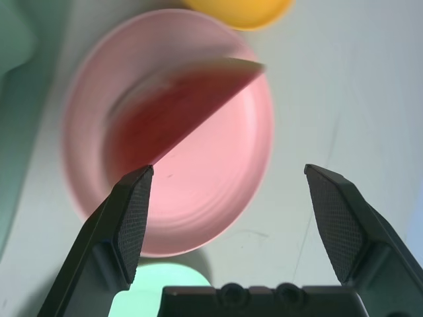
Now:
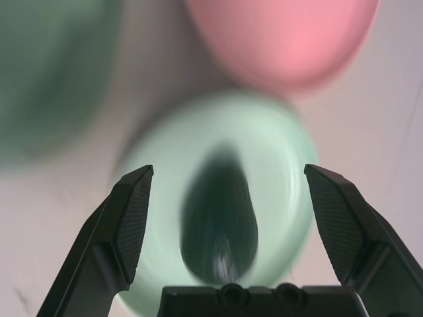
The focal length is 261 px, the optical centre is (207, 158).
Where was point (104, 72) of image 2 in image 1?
out of view
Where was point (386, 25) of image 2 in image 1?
[273, 172]
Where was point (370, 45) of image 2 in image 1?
[260, 189]
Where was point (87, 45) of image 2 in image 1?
out of view
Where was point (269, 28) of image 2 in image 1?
[164, 199]
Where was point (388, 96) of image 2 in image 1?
[279, 223]
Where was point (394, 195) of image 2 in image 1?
hidden
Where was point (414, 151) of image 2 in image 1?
[305, 258]
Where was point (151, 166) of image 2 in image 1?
on the gripper
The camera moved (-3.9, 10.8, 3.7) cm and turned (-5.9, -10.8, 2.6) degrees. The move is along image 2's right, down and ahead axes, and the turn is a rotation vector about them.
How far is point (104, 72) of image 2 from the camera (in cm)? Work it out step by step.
Same point in image 1: out of view, so can't triangulate
Estimated depth ≈ 15.6 cm
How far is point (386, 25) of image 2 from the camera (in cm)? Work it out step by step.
Same point in image 1: (273, 172)
Lens distortion: small
Corrected for the turn = (273, 172) rotated by (5.9, 10.8, -2.6) degrees = (329, 141)
Shift in y = 141 − 25 = 116 px
Pixels from centre = 141 − 158 = -17 px
Depth = (focal length × move down − pixels from centre × move ahead) ÷ shift = (261 × 10.8 − (-17) × 3.7) ÷ 116 = (2818.8 − (-62.9)) ÷ 116 = 2881.7 ÷ 116 = 24.8 cm
